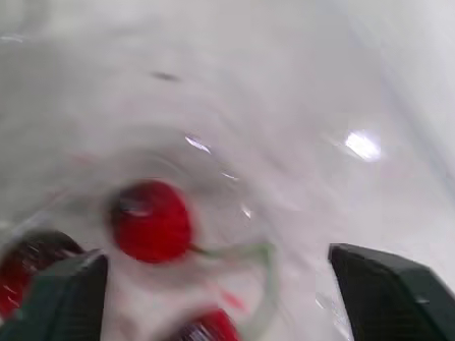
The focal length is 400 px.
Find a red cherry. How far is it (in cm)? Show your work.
Pixel: (150, 221)
Opposite edges: (140, 182), (160, 261)
Size in the image = √((160 − 140)² + (261 − 182)²) = 81 px
Real size ≈ 2.8 cm
Depth = focal length × real size / size in the image = 400 × 2.8 / 81 = 13.8 cm
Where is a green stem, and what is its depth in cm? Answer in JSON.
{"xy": [253, 328], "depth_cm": 14.6}
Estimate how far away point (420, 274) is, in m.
0.075
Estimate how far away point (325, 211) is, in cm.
15.3
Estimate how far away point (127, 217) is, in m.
0.134
